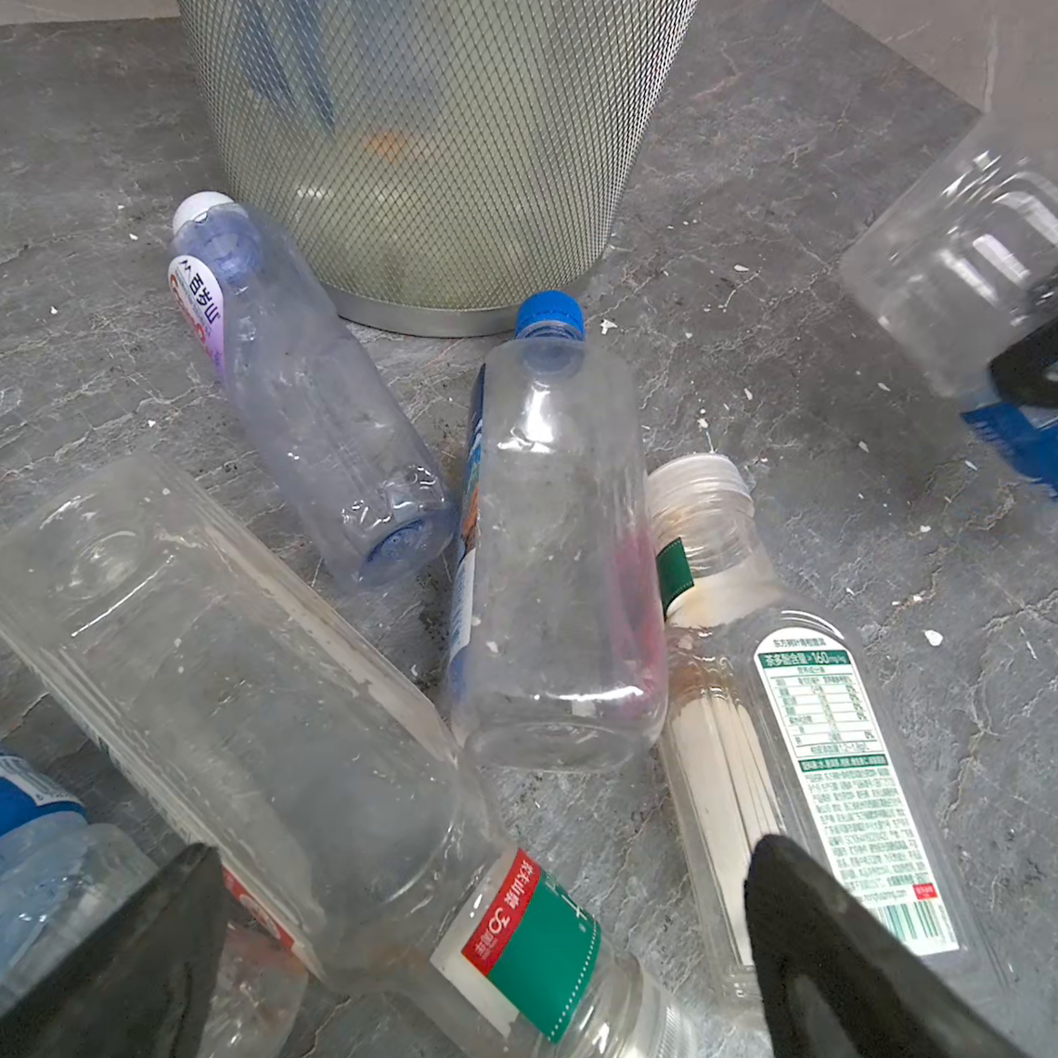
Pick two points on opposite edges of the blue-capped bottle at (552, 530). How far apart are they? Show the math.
True size ≈ 5.9 cm
Edge pixels: (460, 530), (648, 530)
Size in pixels = 648 - 460 = 188 px
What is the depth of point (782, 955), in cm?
8.5
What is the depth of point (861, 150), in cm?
48.5
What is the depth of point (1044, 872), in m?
0.220
